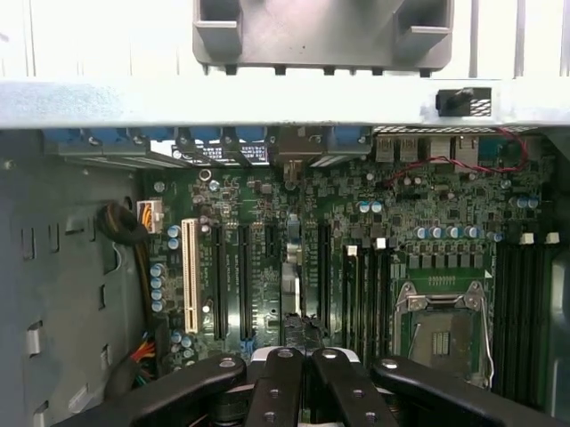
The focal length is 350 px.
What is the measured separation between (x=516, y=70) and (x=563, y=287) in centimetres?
18.1

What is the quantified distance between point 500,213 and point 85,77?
0.955 feet

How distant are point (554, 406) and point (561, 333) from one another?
0.202 feet

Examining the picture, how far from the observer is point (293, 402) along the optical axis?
3.13 inches

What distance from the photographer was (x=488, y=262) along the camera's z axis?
0.279 meters

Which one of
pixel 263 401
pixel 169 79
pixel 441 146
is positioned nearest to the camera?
pixel 263 401

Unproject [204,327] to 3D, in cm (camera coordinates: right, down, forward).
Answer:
(-6.2, 8.6, 27.4)

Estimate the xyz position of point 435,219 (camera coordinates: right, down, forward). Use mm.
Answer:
(119, 1, 275)

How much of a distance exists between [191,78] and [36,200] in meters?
0.097

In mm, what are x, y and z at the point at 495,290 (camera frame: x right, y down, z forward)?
(171, 59, 281)

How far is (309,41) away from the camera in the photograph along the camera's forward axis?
278mm

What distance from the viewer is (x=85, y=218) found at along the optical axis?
7.69 inches

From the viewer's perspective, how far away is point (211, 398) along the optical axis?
0.093 metres

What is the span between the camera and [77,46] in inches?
10.98

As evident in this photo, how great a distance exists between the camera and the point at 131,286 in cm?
25.5

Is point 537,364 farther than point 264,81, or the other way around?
point 537,364

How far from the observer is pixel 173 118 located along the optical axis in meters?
0.118

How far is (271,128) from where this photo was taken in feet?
0.513

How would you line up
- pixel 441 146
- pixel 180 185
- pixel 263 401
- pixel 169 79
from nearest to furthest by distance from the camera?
pixel 263 401 < pixel 169 79 < pixel 441 146 < pixel 180 185

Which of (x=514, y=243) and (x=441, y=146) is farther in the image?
(x=514, y=243)

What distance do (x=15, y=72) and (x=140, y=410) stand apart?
0.309m

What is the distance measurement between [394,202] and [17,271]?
0.238 meters
